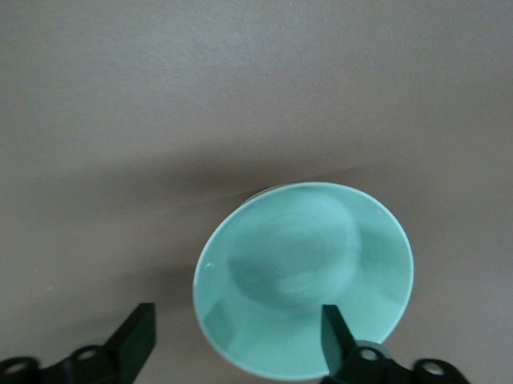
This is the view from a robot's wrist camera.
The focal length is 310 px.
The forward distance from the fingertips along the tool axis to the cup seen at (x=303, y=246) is 3.4 cm.
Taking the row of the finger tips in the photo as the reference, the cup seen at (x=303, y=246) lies above it.
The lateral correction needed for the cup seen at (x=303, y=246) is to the right.
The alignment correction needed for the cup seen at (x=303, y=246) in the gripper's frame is 3.8 cm to the right and 2.7 cm up.
